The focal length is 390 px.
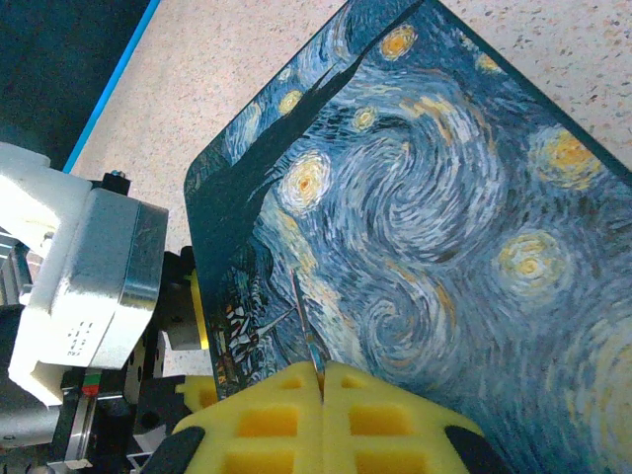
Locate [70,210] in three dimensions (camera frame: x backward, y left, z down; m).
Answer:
(-0.119, 0.077, -0.009)

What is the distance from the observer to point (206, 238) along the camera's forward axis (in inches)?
6.30

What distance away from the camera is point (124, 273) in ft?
0.36

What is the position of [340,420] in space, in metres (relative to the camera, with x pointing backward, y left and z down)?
(-0.065, -0.004, 0.030)

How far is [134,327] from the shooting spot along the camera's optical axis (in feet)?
0.40

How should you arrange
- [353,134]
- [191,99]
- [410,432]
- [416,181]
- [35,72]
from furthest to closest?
[35,72] > [191,99] > [353,134] > [416,181] > [410,432]

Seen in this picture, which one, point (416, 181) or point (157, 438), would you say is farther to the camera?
point (157, 438)

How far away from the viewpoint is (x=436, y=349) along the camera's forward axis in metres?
0.09

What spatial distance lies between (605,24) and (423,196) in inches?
5.41

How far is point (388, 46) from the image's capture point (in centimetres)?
12.5

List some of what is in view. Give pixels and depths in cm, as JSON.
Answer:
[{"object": "key", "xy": [301, 312], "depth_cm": 11.4}, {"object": "blue starry-print tin", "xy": [425, 197], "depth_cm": 9.9}]

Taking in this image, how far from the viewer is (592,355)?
0.224ft

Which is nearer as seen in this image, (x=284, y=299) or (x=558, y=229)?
(x=558, y=229)

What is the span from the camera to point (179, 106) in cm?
39.4

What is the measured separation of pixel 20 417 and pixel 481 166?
0.18 m

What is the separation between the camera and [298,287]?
0.382 feet

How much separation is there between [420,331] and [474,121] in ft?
0.18

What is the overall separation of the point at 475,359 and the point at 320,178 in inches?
2.91
